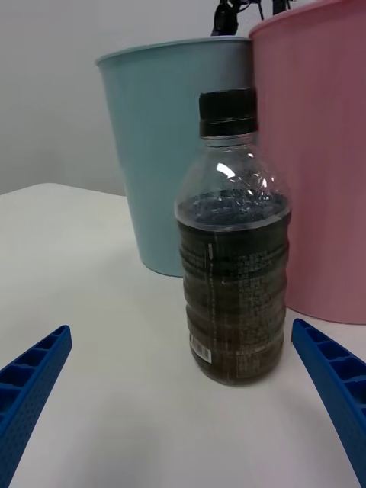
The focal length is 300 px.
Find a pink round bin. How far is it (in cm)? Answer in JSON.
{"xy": [310, 78], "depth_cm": 18.0}
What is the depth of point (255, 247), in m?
0.15
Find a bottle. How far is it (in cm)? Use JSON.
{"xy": [232, 221], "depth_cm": 14.9}
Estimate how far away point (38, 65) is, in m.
1.23
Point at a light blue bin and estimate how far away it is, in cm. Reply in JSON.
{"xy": [152, 105], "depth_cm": 25.3}
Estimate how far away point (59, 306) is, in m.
0.31
